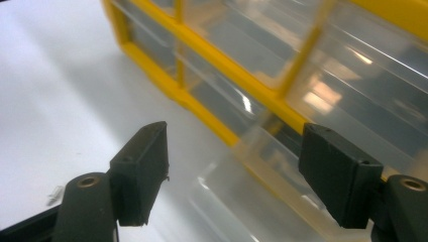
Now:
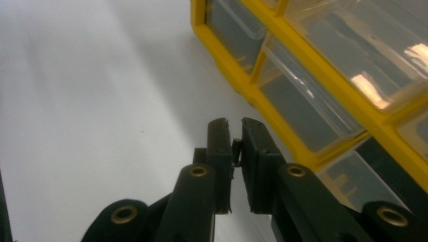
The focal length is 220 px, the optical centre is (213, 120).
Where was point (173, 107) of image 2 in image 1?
[108, 124]
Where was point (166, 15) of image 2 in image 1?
[92, 39]
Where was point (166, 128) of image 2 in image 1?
[103, 146]
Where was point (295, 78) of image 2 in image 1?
[205, 75]
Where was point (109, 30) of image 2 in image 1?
[32, 61]
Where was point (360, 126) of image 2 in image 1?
[261, 105]
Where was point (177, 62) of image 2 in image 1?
[108, 81]
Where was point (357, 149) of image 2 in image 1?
[263, 126]
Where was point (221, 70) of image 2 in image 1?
[152, 81]
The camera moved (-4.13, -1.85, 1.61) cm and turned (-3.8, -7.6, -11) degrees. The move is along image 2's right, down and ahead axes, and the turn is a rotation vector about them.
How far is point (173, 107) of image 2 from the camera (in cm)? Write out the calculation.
Same point in image 1: (108, 124)
Lens distortion: small
Without the rotation = (108, 124) rotated by (3.8, 7.6, 11) degrees = (144, 93)
Disparity in x = 144 − 173 = -29 px
Pixels from centre = 144 − 213 = -69 px
Depth = (focal length × move right − pixels from centre × move ahead) ÷ disparity = (220 × (-4.13) − (-69) × 1.61) ÷ (-29) = (-908.6 − (-111.09)) ÷ (-29) = -797.51 ÷ (-29) = 27.5 cm
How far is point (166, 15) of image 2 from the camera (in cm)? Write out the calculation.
Same point in image 1: (92, 39)
Lens distortion: small
Without the rotation = (92, 39) rotated by (3.8, 7.6, 11) degrees = (143, 9)
Disparity in x = 143 − 166 = -23 px
Pixels from centre = 143 − 213 = -70 px
Depth = (focal length × move right − pixels from centre × move ahead) ÷ disparity = (220 × (-4.13) − (-70) × 1.61) ÷ (-23) = (-908.6 − (-112.7)) ÷ (-23) = -795.9 ÷ (-23) = 34.6 cm
